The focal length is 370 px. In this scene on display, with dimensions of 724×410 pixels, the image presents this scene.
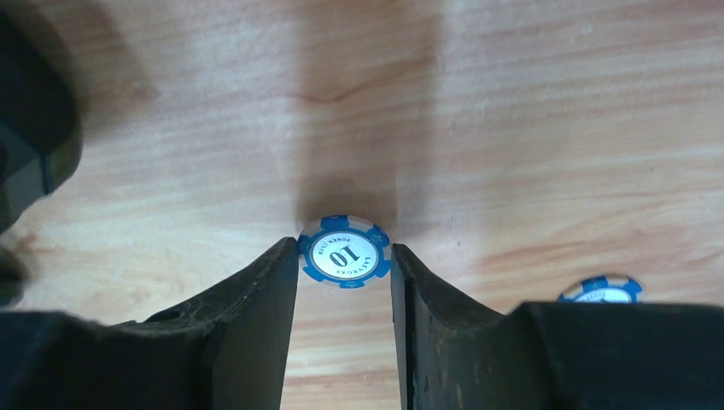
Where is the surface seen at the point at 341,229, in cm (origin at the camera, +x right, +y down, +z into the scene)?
(-0.7, 1.0, 14.3)

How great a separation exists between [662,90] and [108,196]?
0.204m

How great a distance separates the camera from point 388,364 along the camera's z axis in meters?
0.223

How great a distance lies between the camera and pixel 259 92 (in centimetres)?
12.0

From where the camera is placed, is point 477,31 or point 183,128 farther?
point 183,128

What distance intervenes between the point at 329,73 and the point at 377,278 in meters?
0.085

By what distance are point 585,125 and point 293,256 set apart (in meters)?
0.114

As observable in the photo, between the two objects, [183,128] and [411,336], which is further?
[183,128]

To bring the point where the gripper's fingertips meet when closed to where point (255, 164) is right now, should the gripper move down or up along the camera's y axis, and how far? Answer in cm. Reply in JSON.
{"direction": "up", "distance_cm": 3.2}

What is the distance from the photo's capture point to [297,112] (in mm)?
124

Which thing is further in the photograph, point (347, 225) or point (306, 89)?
point (347, 225)

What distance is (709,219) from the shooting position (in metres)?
0.147

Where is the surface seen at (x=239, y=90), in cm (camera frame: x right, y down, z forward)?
(-3.9, -3.7, 12.0)

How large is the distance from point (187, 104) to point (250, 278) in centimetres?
6.5

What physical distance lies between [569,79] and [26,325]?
13.6 cm

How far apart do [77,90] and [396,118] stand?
0.107m

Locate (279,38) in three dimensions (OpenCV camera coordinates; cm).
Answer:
(-2.4, -4.9, 10.9)

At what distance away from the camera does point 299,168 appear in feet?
0.452

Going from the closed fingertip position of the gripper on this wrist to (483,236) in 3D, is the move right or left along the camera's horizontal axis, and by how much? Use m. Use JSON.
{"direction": "right", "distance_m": 0.059}

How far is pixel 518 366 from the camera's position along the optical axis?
39mm

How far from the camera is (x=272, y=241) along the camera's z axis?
0.162m

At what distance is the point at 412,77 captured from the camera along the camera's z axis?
11.5 cm

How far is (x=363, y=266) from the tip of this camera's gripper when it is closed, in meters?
0.012

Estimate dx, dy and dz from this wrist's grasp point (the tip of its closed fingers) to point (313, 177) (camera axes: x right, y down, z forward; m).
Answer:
(-0.011, -0.028, -0.009)

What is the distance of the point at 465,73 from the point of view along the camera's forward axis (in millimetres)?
114

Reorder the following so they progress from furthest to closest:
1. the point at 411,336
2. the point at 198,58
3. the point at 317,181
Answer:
the point at 317,181 → the point at 198,58 → the point at 411,336

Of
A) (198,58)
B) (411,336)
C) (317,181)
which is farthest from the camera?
(317,181)
